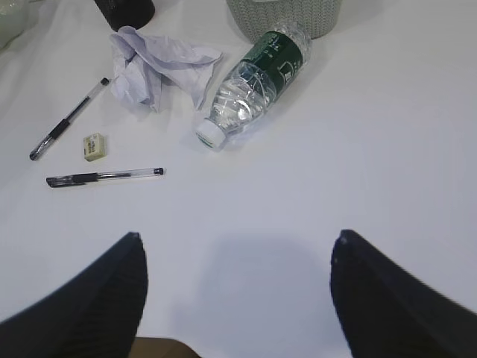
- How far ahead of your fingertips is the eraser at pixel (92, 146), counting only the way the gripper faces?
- 33.4 cm
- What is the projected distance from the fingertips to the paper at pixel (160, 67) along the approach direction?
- 37.5 cm
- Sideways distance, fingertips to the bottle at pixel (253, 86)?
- right: 2.4 cm
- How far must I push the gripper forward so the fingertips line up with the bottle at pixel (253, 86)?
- 30.0 cm
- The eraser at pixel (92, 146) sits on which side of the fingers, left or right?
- left
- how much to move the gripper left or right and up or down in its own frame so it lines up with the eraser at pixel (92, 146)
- left: 17.4 cm, then down: 9.6 cm
